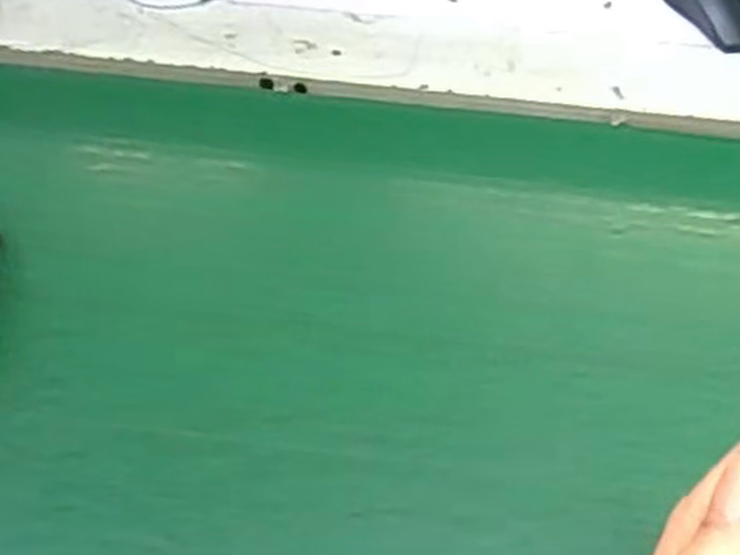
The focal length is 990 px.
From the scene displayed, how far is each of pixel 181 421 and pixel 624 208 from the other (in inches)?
7.38

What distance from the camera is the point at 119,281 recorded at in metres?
0.423

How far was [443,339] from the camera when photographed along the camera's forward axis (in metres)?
0.376

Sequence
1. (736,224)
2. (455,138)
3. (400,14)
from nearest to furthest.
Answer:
(736,224) → (455,138) → (400,14)

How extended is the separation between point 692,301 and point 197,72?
25.2 centimetres

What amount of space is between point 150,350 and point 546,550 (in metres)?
0.168

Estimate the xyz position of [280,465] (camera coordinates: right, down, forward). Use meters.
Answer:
(-0.029, 0.065, 0.358)

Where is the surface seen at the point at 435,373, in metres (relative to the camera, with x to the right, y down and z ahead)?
(0.025, 0.036, 0.370)

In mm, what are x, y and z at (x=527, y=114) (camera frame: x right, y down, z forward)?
(71, -74, 440)

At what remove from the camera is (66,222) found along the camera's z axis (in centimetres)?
44.5

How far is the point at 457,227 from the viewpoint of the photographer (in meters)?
0.402

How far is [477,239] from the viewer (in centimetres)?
39.7

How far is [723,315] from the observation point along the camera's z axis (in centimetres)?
36.0

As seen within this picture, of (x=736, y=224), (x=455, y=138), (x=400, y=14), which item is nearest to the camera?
(x=736, y=224)

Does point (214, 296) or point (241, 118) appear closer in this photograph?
point (214, 296)

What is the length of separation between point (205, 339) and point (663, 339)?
175mm

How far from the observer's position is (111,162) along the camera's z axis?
0.458 metres

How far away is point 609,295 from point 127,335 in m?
0.185

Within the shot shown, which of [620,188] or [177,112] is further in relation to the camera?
[177,112]

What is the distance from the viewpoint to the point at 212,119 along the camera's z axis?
463 millimetres

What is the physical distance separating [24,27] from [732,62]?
1.104 feet

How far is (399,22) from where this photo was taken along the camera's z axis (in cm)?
48.6
